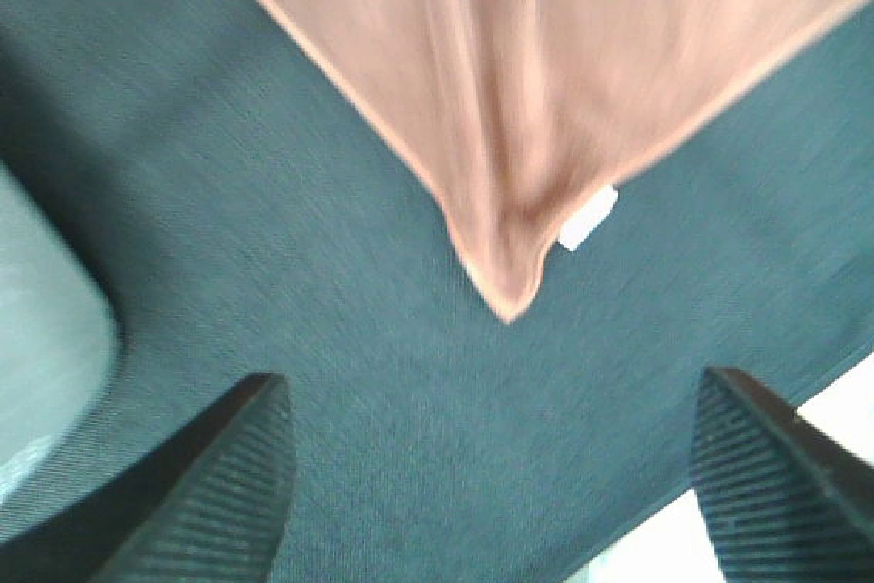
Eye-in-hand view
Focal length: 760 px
**Question:** Is the tag at pixel [574, 232] less than 10 cm from where the fingers end? Return JSON.
**Answer:** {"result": false}

**Question:** Along the gripper's own up/down axis, how far is the reddish-brown towel at pixel [532, 42] from the gripper's pointing line (cm)? Return JSON. Count down as positive.
**Answer:** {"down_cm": -2.7}

**Question:** what's the forward distance to the reddish-brown towel at pixel [532, 42] from the fingertips along the tool axis
Answer in cm. Return JSON.
**Answer:** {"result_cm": 25.3}

**Question:** By how much, and which way, is the reddish-brown towel at pixel [532, 42] off to the side of the gripper (cm)? Return JSON. Count left as positive.
**Answer:** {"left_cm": -2.3}

